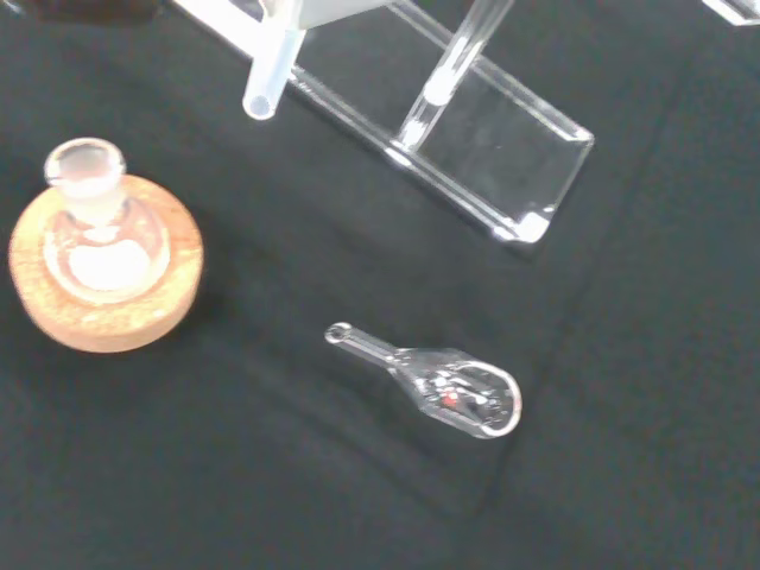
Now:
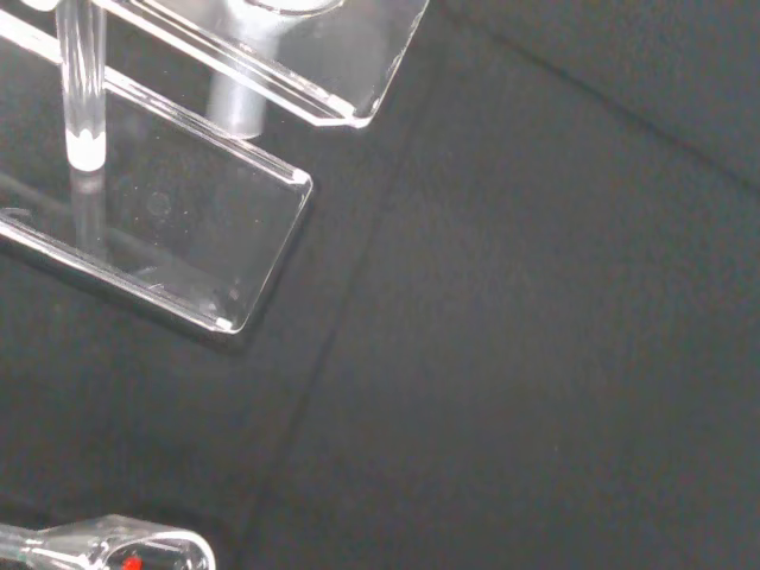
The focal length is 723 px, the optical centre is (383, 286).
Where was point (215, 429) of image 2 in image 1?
[513, 311]
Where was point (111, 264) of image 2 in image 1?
[444, 176]
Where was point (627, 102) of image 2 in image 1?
out of view
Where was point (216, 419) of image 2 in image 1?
[514, 304]
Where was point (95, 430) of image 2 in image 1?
[430, 293]
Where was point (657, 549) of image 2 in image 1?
out of view
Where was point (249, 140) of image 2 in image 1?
[543, 102]
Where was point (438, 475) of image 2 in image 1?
[682, 387]
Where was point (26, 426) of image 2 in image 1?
[385, 279]
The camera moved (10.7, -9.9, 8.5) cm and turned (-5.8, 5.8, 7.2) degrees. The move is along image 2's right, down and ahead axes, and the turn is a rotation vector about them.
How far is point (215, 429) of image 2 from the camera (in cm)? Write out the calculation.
In image 1: (513, 311)
Lens distortion: small
Corrected for the turn = (513, 311) rotated by (5.8, -5.8, -7.2) degrees = (436, 226)
Disparity in x = 436 - 215 = 221 px
Pixels from centre = 436 - 383 = 53 px
Depth = (focal length * move right - pixels from centre * move ahead) / disparity = (723 * 10.7 - 53 * 8.5) / 221 = (7736.1 - 450.5) / 221 = 7285.6 / 221 = 33.0 cm
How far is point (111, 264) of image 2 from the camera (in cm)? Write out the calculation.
In image 1: (444, 176)
Lens distortion: small
Corrected for the turn = (444, 176) rotated by (5.8, -5.8, -7.2) degrees = (352, 98)
Disparity in x = 352 - 111 = 241 px
Pixels from centre = 352 - 383 = -31 px
Depth = (focal length * move right - pixels from centre * move ahead) / disparity = (723 * 10.7 - (-31) * 8.5) / 241 = (7736.1 - (-263.5)) / 241 = 7999.6 / 241 = 33.2 cm
